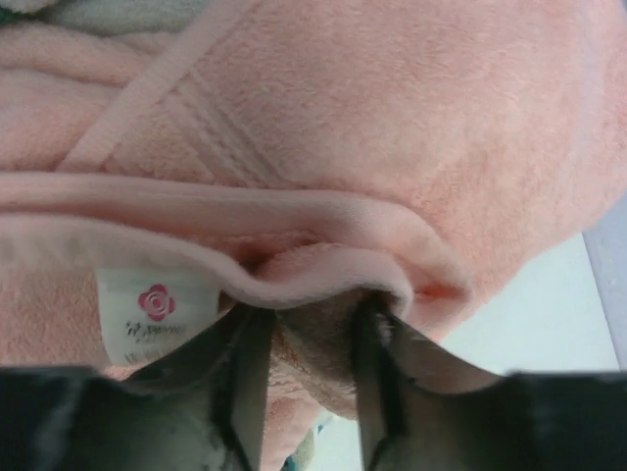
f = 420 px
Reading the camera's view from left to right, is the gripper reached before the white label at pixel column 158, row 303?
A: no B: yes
A
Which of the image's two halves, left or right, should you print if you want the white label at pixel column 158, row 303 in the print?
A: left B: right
A
